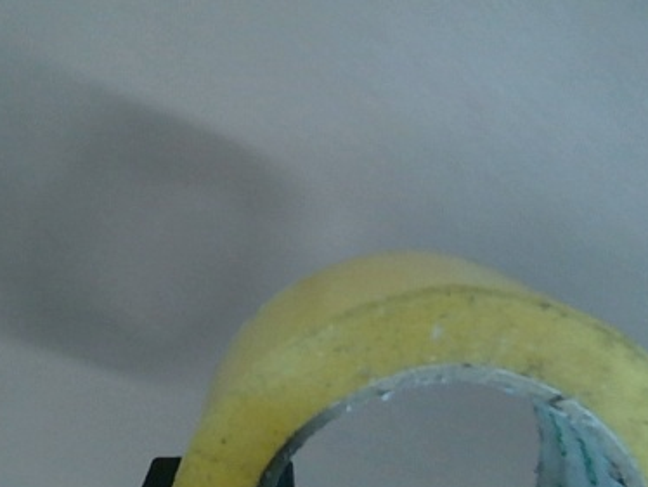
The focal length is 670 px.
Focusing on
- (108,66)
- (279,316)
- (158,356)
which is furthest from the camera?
(158,356)

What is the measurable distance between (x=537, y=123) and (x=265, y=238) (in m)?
0.129

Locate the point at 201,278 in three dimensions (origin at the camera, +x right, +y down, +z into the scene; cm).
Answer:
(-5.5, 1.6, 29.7)

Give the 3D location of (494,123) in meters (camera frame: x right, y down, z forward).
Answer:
(0.073, -0.051, 0.300)

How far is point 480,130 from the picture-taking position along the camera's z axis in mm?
300

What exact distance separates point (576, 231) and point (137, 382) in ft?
0.714

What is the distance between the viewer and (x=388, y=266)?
5.81 inches

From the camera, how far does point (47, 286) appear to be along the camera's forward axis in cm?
28.4

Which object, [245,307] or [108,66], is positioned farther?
[245,307]

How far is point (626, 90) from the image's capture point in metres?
0.307

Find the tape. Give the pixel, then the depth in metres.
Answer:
(465,318), 0.121 metres

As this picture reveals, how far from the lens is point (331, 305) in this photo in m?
0.128

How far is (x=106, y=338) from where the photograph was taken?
29.8 cm

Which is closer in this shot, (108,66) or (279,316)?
(279,316)

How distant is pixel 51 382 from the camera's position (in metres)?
0.300

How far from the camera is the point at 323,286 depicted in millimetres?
145

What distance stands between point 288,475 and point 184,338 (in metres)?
0.169

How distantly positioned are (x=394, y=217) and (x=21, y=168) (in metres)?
0.161
